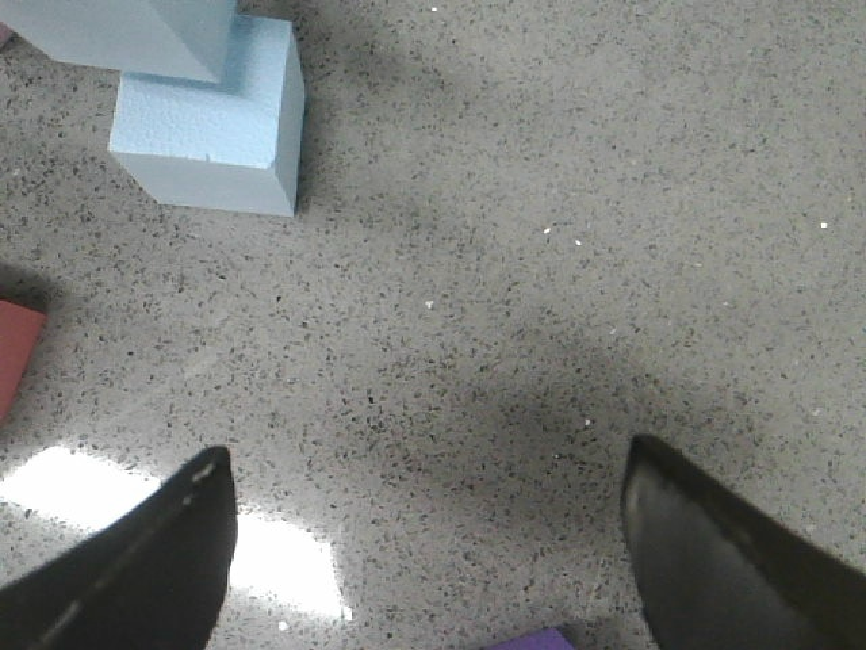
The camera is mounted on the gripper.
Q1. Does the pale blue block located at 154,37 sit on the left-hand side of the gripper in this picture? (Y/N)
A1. Y

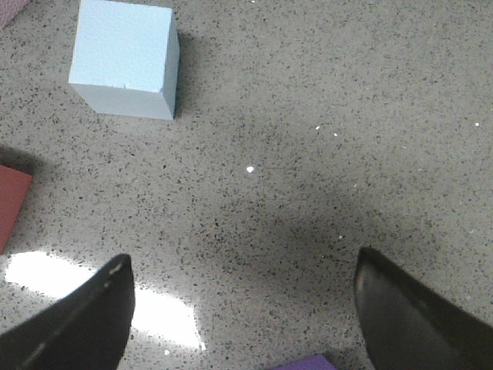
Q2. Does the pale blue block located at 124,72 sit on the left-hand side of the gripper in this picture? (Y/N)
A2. Y

